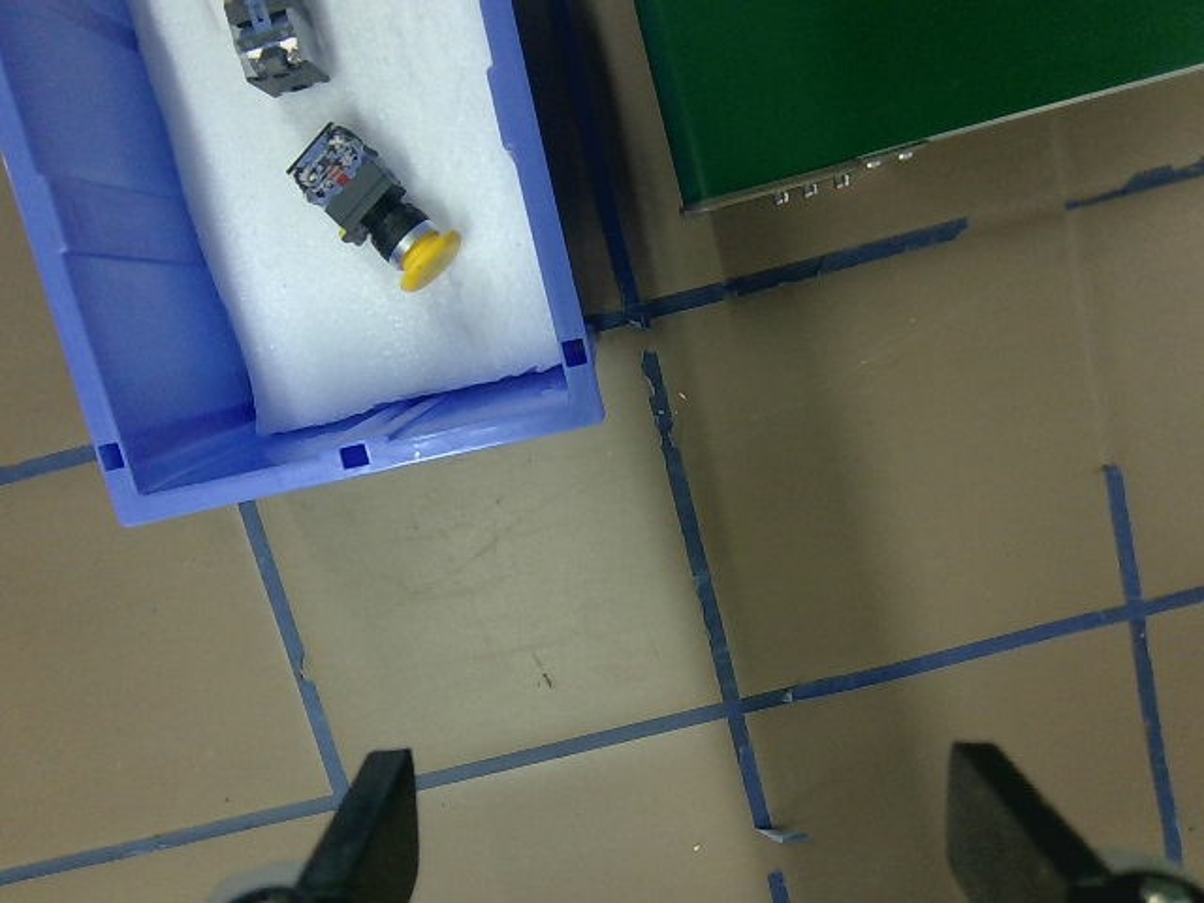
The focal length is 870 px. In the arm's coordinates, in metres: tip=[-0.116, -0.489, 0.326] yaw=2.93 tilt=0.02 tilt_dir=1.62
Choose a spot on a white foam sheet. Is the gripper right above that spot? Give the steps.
White foam sheet: pixel (332, 337)
Spot straight below the gripper: (630, 477)
Offset right in the picture ≈ -0.152 m
Offset up in the picture ≈ 0.082 m
Picture right, in the arm's axes = (cos(yaw), sin(yaw)) = (cos(2.93), sin(2.93)) = (-0.978, 0.210)
Picture up, in the arm's axes = (-sin(yaw), cos(yaw)) = (-0.210, -0.978)
Move = offset right * picture right + offset up * picture up = -0.152 * (-0.978, 0.210) + 0.082 * (-0.210, -0.978) = (0.131, -0.112) m
New position = tip + move = (-0.116, -0.489) + (0.131, -0.112) = (0.015, -0.601) m
Distance to move = sqrt(0.131^2 + (-0.112)^2) = 0.172 m
Lined up (within 0.02 m)? 0.172 >= 0.02, so no
